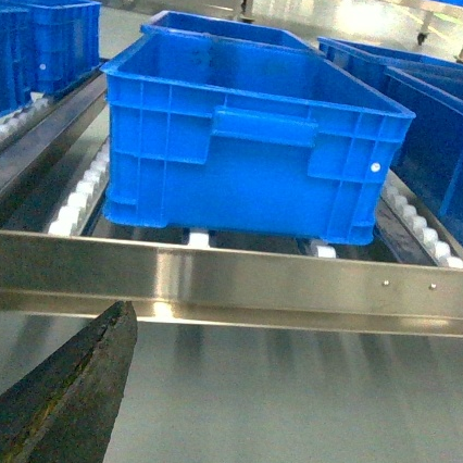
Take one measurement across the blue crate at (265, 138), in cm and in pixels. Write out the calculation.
Real size ≈ 29.9 cm
Opposite edges: (110, 125), (395, 149)
Apparent size = √((395 - 110)² + (149 - 125)²) = 286 px
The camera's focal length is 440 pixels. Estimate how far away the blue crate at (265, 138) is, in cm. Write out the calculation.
Distance = focal length · real size / apparent size = 440 · 29.9 / 286 = 46.0 cm
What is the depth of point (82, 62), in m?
1.048
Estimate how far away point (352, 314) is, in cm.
48.0
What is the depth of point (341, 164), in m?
0.474
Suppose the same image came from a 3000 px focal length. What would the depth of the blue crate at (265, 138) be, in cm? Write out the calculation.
Distance = focal length · real size / apparent size = 3000 · 29.9 / 286 = 313.6 cm
